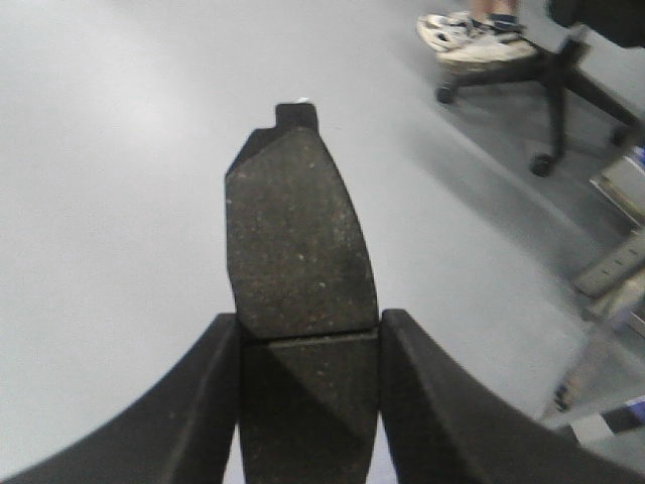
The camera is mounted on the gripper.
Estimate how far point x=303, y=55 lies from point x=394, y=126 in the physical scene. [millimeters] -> 382 mm
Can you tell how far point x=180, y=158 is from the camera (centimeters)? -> 130.4 cm
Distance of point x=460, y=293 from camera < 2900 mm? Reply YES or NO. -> YES
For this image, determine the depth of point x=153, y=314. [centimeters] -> 107.7 cm
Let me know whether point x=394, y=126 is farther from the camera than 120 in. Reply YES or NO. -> NO
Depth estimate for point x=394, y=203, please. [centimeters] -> 136.1 cm
